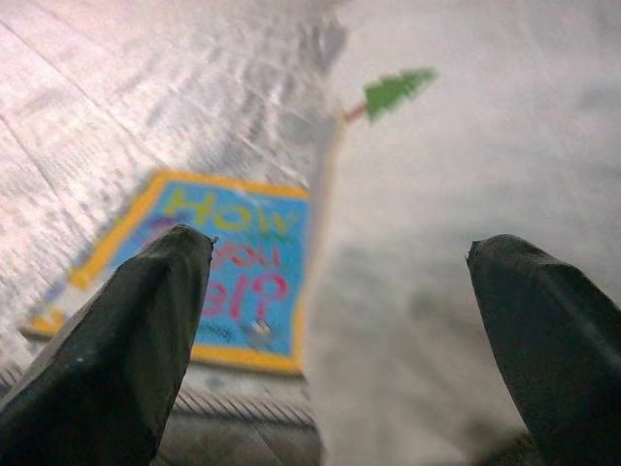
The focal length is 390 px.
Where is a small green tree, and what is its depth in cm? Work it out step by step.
Location: (398, 91)
Edges: (364, 106), (431, 68)
Apparent size = √((431 - 364)² + (106 - 68)²) = 77 px
Actual size ≈ 4.4 cm
Distance from the camera = focal length × actual size / apparent size = 390 × 4.4 / 77 = 22.3 cm
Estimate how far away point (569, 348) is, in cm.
6.6
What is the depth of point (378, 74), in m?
0.258
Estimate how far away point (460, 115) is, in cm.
19.8
